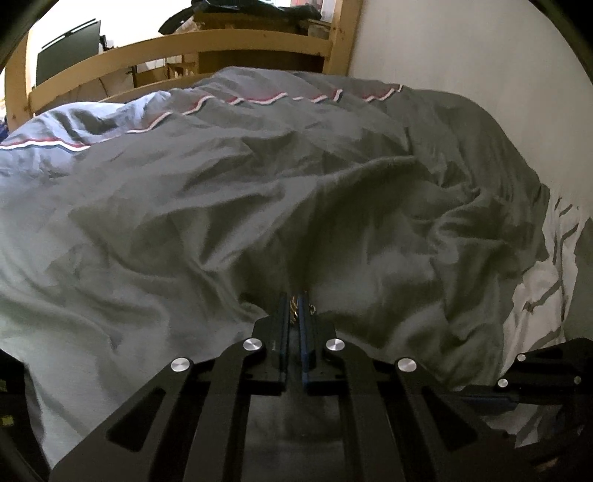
3D distance between pixel [439, 135] and pixel [464, 178]: 5.3 in
nearest pick (pixel [439, 135], pixel [464, 178]): Pixel [464, 178]
sensor-to-pixel [416, 300] distance: 5.8 in
depth at pixel [205, 246]: 5.4 in
depth at pixel [482, 254]: 6.8 in
pixel [283, 168] z-depth: 8.0 in
